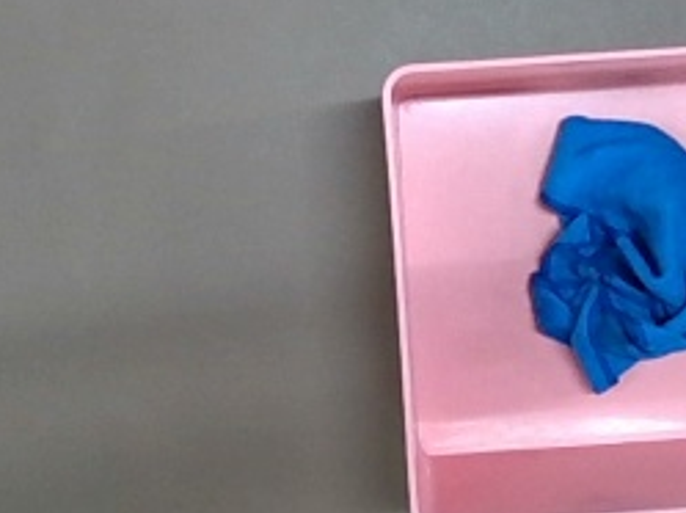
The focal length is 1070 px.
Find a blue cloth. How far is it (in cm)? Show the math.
Pixel: (626, 277)
Edge pixels: (622, 122), (622, 373)
Span in pixels = 373 − 122 = 251 px
Real span ≈ 14.3 cm
Distance from the camera = focal length × real span / span in pixels = 1070 × 14.3 / 251 = 61.0 cm
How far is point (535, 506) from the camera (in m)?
0.574
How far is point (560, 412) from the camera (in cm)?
64.5
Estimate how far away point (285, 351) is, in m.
0.640
